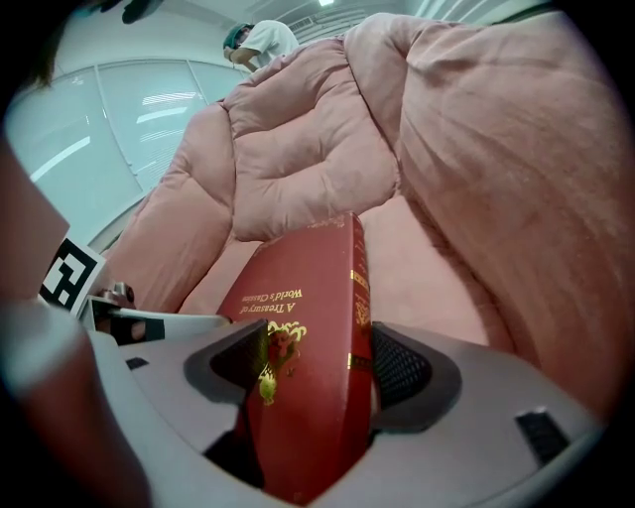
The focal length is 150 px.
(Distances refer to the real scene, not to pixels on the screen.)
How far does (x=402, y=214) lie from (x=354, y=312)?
0.128m

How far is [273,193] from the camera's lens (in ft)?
0.962

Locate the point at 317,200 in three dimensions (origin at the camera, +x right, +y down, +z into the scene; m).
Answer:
(0.000, -0.091, 0.258)

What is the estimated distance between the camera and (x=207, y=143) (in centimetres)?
27.8

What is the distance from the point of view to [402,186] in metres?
0.192

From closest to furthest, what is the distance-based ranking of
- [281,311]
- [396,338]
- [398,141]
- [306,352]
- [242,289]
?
1. [396,338]
2. [306,352]
3. [281,311]
4. [242,289]
5. [398,141]

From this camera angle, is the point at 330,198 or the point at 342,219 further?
the point at 330,198

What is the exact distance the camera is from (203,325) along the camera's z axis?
10.0cm

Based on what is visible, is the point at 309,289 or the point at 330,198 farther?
the point at 330,198

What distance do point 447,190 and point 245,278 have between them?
19.2cm

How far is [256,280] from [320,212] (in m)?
0.171

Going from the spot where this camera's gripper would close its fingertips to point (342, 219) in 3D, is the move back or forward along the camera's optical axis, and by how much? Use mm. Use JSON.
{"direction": "forward", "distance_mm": 34}

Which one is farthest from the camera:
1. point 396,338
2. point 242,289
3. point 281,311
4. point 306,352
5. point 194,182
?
point 194,182

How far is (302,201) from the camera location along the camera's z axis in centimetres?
27.0

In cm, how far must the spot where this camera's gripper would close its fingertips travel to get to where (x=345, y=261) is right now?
5.4

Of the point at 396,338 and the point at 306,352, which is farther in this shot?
the point at 306,352

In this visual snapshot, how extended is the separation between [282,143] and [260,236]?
0.212m

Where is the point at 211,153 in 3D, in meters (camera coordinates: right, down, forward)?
(-0.263, -0.245, 0.284)

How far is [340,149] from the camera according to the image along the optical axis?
0.229 m

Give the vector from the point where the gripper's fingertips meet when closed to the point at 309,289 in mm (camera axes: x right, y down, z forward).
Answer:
(0, -26, 1)

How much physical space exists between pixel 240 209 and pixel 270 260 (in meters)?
0.224

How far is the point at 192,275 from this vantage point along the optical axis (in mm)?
212

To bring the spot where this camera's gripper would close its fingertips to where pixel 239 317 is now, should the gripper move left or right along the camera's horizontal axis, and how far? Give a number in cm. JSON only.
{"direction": "left", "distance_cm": 6.2}

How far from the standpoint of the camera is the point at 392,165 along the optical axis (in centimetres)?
19.8

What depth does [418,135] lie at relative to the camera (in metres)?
0.096

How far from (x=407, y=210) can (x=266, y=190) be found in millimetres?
270

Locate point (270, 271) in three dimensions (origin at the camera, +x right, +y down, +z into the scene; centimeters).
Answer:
(-4.5, 1.8, 13.8)
